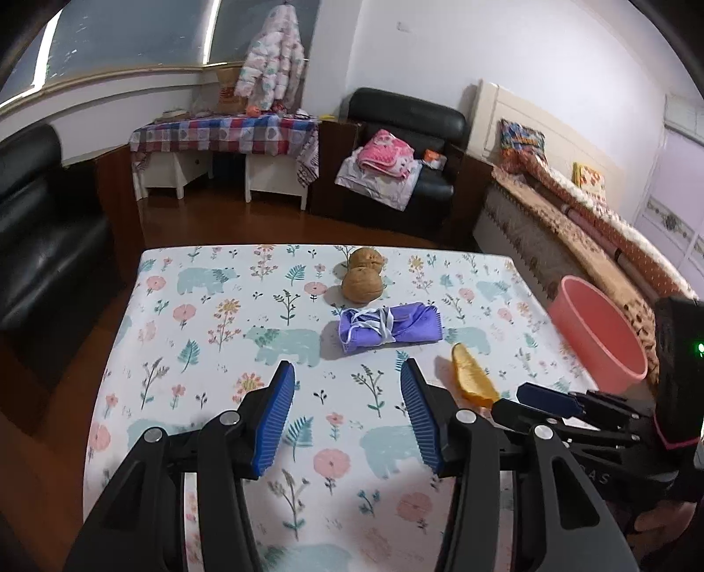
Of point (337,119) and point (118,342), which is a longer way from the camera? Answer: point (337,119)
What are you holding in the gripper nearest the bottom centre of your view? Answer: Nothing, it's open and empty.
Judging by depth only, is point (338,182) nearer to the viewer than point (563,372)? True or false? Answer: false
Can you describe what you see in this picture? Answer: An open gripper faces a table with a floral cloth holding walnut-like items, a purple bundle and a yellowish curved object, with another gripper at the right and black armchairs and a bed around the room.
From this vantage point, how far off is the spot seen at (390,328)? Answer in centimeters. Digits only. Answer: 22.0
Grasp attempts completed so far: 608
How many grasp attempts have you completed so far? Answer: I have completed 608 grasp attempts so far.
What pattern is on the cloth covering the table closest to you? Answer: Flowers, leaves and bluish animals on white.
